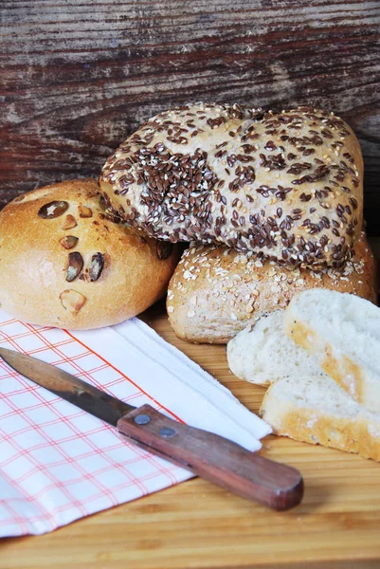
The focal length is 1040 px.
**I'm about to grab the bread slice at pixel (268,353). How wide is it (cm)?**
I'd say 4.4 centimeters.

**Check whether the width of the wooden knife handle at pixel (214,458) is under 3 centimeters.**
Yes.

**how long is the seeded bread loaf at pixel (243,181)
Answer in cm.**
12.7 centimeters.

